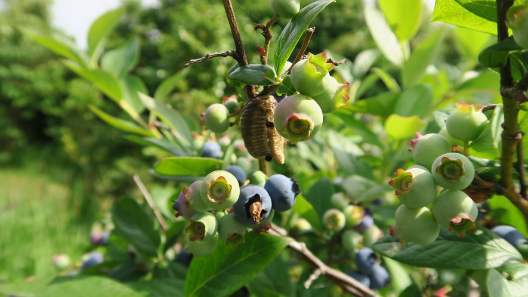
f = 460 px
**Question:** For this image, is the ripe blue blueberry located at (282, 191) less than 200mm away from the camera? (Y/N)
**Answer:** Y

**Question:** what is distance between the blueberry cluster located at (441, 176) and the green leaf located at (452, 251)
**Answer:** 26mm

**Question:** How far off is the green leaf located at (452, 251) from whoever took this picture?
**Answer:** 127mm

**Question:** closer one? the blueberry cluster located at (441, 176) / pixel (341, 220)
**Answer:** the blueberry cluster located at (441, 176)

